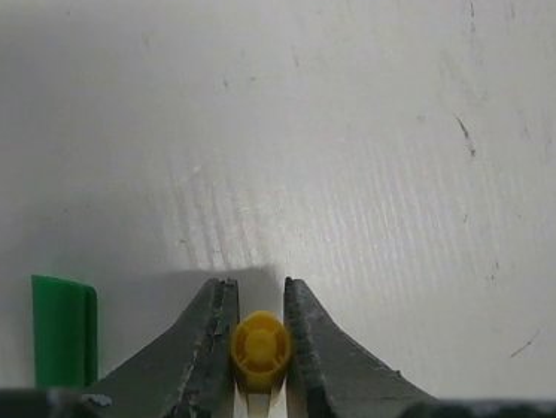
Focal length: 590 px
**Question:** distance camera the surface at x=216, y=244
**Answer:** 151mm

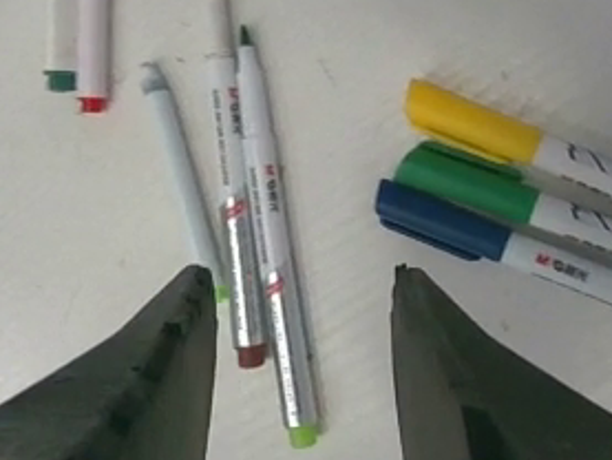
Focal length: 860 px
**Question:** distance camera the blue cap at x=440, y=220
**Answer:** 254mm

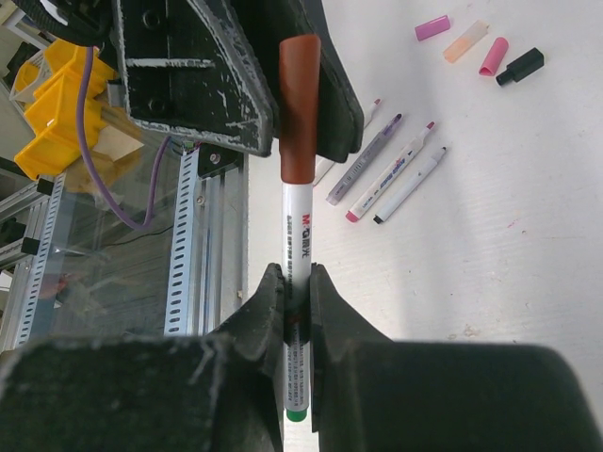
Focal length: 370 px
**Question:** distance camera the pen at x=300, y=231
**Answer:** 120mm

